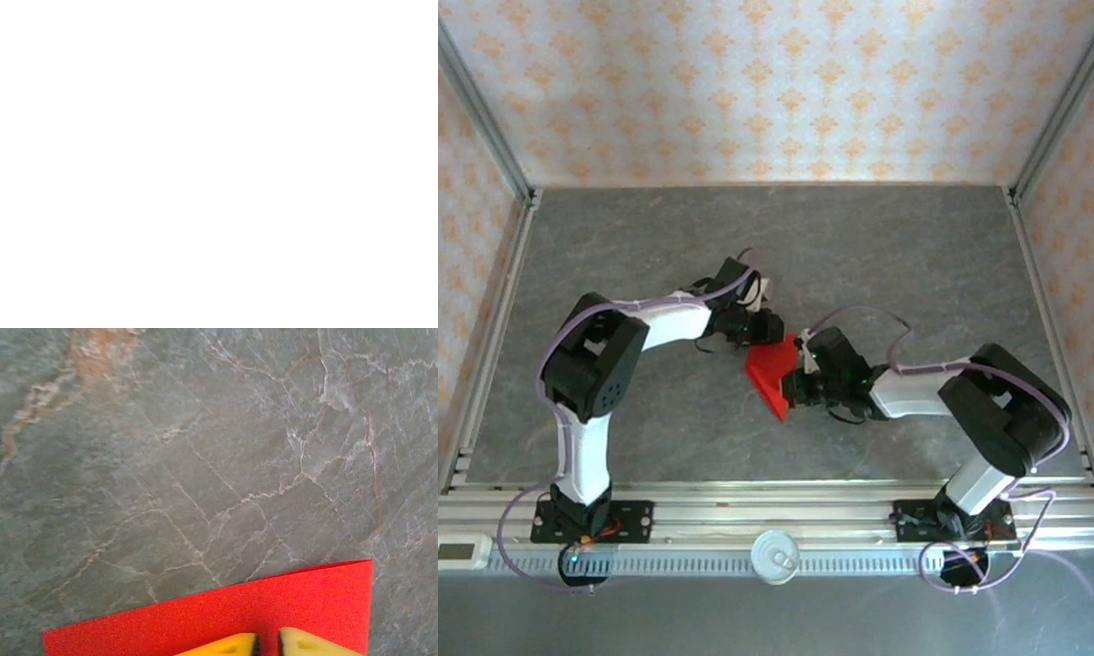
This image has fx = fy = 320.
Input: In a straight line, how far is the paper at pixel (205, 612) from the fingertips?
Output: 2.2 cm
